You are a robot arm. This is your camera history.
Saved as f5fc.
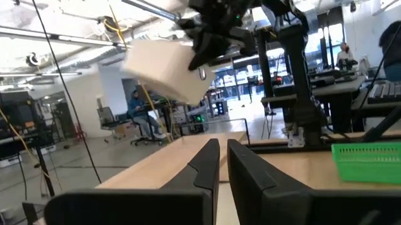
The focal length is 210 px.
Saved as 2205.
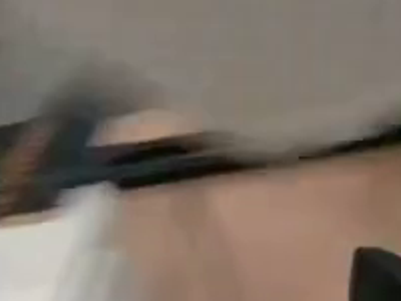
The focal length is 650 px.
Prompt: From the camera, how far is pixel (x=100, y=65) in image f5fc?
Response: From where the picture was taken, pixel (x=100, y=65) in image f5fc is about 4.94 m away.

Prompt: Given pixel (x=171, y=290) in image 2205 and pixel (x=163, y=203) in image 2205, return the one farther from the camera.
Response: Checking pixel (x=171, y=290) in image 2205 against pixel (x=163, y=203) in image 2205, the farther from the camera turns out to be pixel (x=163, y=203) in image 2205.

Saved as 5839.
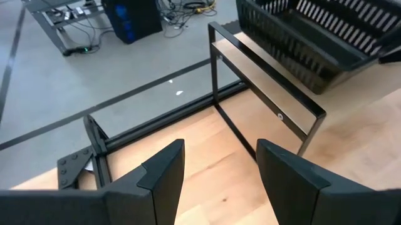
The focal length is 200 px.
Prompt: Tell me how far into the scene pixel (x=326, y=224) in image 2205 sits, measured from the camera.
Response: Pixel (x=326, y=224) in image 2205 has a depth from the camera of 0.67 m.

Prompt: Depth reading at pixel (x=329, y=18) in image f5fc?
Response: Looking through the camera, pixel (x=329, y=18) in image f5fc is about 4.12 m away.

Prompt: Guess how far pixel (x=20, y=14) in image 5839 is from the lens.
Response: Looking through the camera, pixel (x=20, y=14) in image 5839 is about 3.22 m away.

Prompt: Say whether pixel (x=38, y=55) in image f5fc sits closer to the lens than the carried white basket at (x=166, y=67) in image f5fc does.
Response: no

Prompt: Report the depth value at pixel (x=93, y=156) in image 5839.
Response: Judging by eye, pixel (x=93, y=156) in image 5839 is 0.36 m from the camera.

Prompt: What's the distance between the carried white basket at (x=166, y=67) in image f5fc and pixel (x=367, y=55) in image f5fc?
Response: The straight-line distance between the carried white basket at (x=166, y=67) in image f5fc and pixel (x=367, y=55) in image f5fc is 5.11 m.

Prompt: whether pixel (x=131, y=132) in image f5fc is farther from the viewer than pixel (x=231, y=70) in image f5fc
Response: yes

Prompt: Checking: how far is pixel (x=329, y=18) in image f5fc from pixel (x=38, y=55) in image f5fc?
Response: Measured point to point, pixel (x=329, y=18) in image f5fc and pixel (x=38, y=55) in image f5fc are 6.15 m apart.

